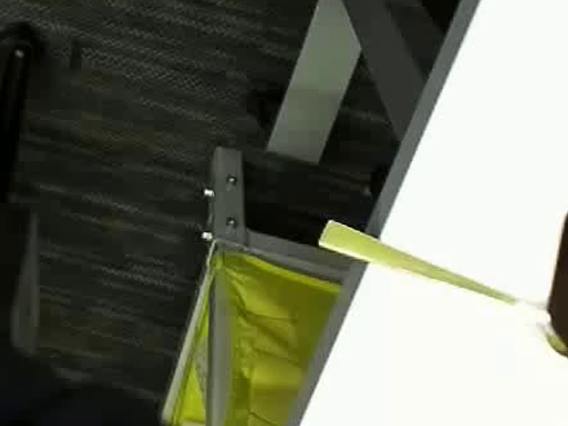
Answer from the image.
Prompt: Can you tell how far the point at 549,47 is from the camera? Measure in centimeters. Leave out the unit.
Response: 51.0

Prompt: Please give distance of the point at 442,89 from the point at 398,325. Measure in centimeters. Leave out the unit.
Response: 14.9

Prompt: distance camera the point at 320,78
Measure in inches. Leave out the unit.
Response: 49.7

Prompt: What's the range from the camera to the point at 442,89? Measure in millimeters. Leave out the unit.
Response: 519

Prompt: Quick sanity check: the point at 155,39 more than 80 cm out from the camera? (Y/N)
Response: Y

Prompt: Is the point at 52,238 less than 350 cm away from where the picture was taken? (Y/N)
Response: Y

